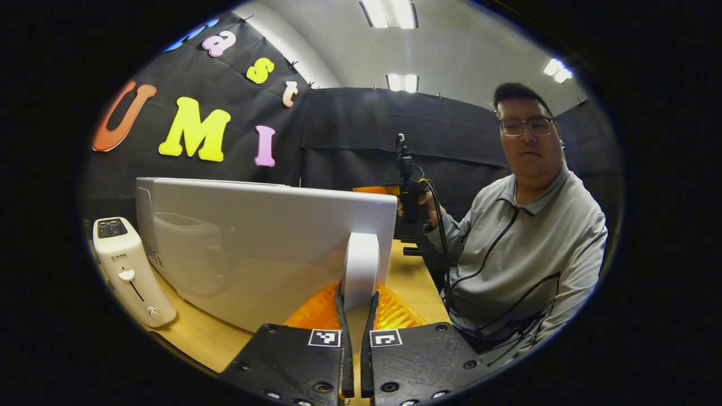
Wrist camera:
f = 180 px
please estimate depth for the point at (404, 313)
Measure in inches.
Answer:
3.5 in
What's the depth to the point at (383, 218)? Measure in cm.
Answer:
14.0 cm
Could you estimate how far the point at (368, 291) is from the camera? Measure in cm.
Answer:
11.1 cm
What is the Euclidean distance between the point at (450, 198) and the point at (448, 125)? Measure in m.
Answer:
0.656 m
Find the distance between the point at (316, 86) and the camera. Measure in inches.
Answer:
50.6 in
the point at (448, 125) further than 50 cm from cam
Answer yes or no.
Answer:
yes
